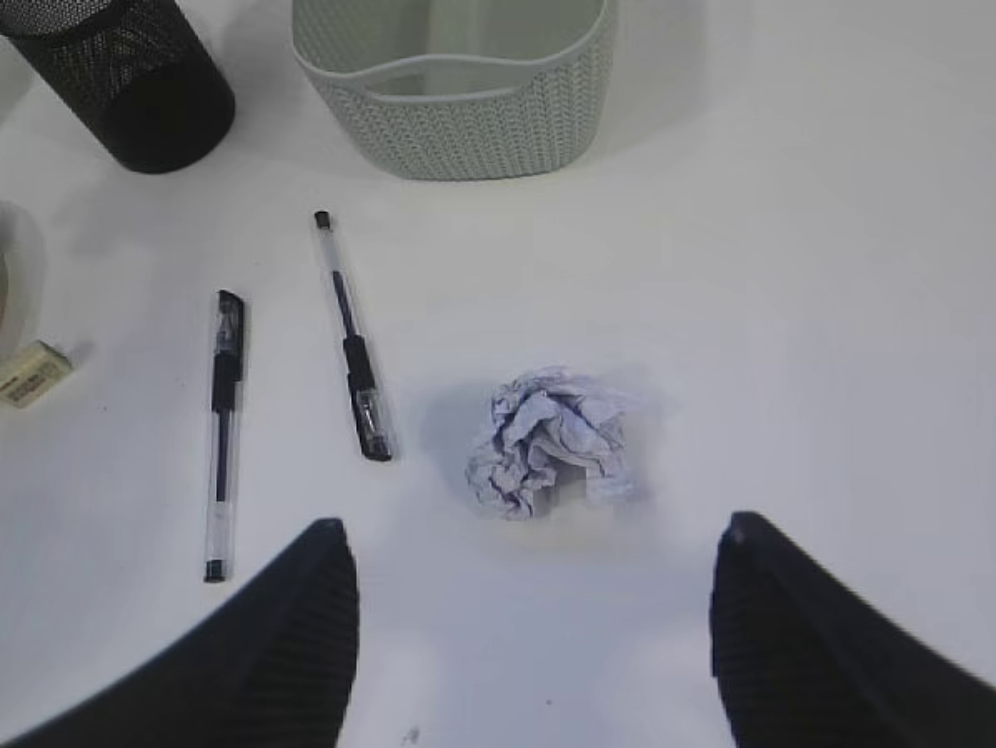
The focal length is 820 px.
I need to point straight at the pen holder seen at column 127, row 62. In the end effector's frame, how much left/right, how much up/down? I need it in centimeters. 19.5 centimeters left; 4.2 centimeters up.
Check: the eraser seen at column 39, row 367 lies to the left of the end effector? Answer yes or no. Yes.
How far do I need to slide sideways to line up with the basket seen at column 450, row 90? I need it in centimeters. 2.9 centimeters left.
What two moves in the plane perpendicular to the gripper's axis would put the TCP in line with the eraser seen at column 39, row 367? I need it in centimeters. 23.9 centimeters left; 9.6 centimeters down.
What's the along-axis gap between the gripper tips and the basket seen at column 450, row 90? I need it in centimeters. Around 28.4 centimeters.
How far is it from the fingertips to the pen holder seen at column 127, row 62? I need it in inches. Around 15.7 inches.
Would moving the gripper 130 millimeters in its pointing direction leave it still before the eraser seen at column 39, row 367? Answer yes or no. Yes.
